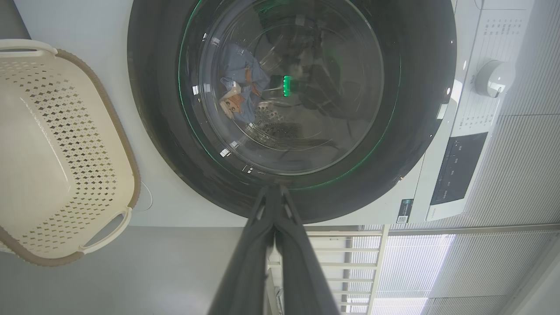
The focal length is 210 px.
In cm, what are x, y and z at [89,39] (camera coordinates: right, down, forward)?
(-32.1, -21.7, 32.9)

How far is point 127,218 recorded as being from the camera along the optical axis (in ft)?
1.273

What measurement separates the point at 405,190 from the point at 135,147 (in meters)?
0.551

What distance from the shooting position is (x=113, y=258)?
517 millimetres

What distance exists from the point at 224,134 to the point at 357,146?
0.241 metres

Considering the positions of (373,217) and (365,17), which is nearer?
(365,17)

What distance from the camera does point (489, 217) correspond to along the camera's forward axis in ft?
2.173

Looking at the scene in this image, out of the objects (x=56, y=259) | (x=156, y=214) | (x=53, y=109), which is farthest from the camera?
(x=156, y=214)

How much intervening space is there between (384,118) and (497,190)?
592 millimetres

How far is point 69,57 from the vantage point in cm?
30.5

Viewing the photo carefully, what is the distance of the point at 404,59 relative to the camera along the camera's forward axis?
0.296 meters

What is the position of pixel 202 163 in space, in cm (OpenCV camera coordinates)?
(-14.3, -1.0, 38.0)

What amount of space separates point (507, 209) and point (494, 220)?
5.1cm

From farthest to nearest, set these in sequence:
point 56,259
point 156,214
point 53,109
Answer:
point 156,214, point 53,109, point 56,259

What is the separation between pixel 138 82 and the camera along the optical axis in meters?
0.319

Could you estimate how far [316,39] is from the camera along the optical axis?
331 mm

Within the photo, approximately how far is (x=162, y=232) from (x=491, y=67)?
0.902m

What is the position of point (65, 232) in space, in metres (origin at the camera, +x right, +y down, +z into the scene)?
(-0.373, 0.107, 0.345)

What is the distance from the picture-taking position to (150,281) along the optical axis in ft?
2.083

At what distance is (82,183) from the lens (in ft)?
1.407

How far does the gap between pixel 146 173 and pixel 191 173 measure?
5.76 inches

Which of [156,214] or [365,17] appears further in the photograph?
[156,214]

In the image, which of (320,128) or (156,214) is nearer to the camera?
(320,128)
